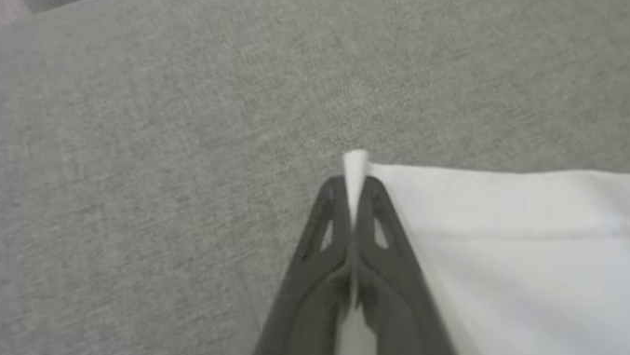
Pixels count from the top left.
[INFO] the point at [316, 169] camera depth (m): 0.130
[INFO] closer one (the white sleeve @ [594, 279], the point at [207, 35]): white sleeve @ [594, 279]
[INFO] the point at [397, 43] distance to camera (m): 0.147
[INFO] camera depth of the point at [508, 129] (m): 0.132
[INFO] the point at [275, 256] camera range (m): 0.122
